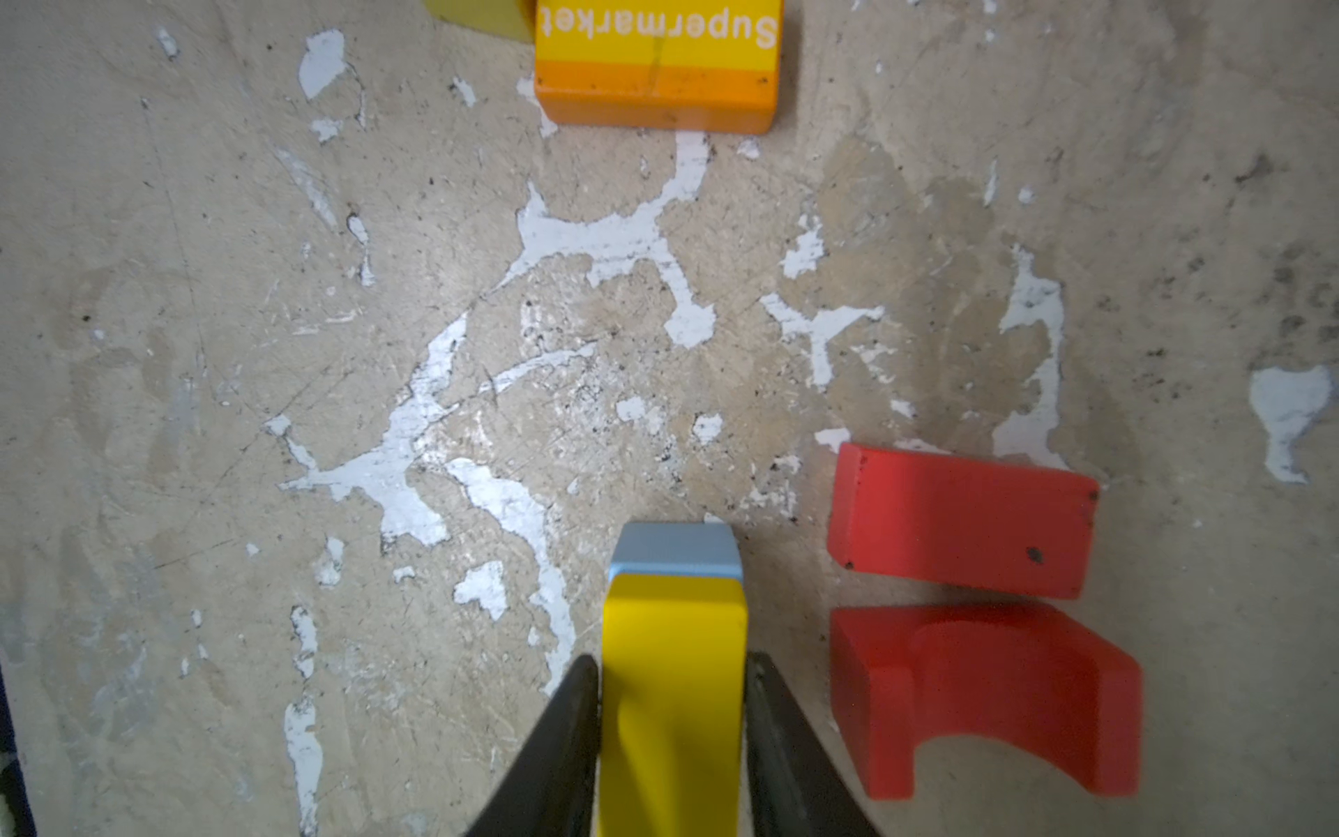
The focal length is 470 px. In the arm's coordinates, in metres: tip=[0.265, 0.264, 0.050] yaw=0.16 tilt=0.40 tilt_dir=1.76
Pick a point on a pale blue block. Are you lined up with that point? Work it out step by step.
Pale blue block: at (694, 550)
Spot straight below the gripper: (663, 684)
Offset right in the image ≈ 0.007 m
Offset up in the image ≈ 0.020 m
Image right, in the arm's axes = (cos(yaw), sin(yaw)) = (cos(0.16), sin(0.16)) = (0.987, 0.159)
Image up, in the arm's axes = (-sin(yaw), cos(yaw)) = (-0.159, 0.987)
Move = offset right × image right + offset up × image up = 0.007 × (0.987, 0.159) + 0.020 × (-0.159, 0.987) = (0.004, 0.021) m
New position = tip + move = (0.265, 0.264) + (0.004, 0.021) = (0.269, 0.285) m
Length of the move = √(0.004² + 0.021²) = 0.021 m
Lined up (within 0.02 m)? 0.021 ≥ 0.02, so no
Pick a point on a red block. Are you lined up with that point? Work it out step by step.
Red block: at (932, 518)
Spot straight below the gripper: (663, 684)
Offset right in the image ≈ 0.066 m
Offset up in the image ≈ 0.026 m
Image right, in the arm's axes = (cos(yaw), sin(yaw)) = (cos(0.16), sin(0.16)) = (0.987, 0.159)
Image up, in the arm's axes = (-sin(yaw), cos(yaw)) = (-0.159, 0.987)
Move = offset right × image right + offset up × image up = 0.066 × (0.987, 0.159) + 0.026 × (-0.159, 0.987) = (0.061, 0.036) m
New position = tip + move = (0.265, 0.264) + (0.061, 0.036) = (0.326, 0.300) m
Length of the move = √(0.061² + 0.036²) = 0.071 m
Lined up (within 0.02 m)? 0.071 ≥ 0.02, so no
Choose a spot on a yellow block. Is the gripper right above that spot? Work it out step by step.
Yellow block: at (676, 623)
Spot straight below the gripper: (663, 684)
Offset right in the image ≈ 0.002 m
Offset up in the image ≈ 0.015 m
Image right, in the arm's axes = (cos(yaw), sin(yaw)) = (cos(0.16), sin(0.16)) = (0.987, 0.159)
Image up, in the arm's axes = (-sin(yaw), cos(yaw)) = (-0.159, 0.987)
Move = offset right × image right + offset up × image up = 0.002 × (0.987, 0.159) + 0.015 × (-0.159, 0.987) = (0.000, 0.015) m
New position = tip + move = (0.265, 0.264) + (0.000, 0.015) = (0.265, 0.279) m
Length of the move = √(0.000² + 0.015²) = 0.015 m
Lined up (within 0.02 m)? 0.015 < 0.02, so yes
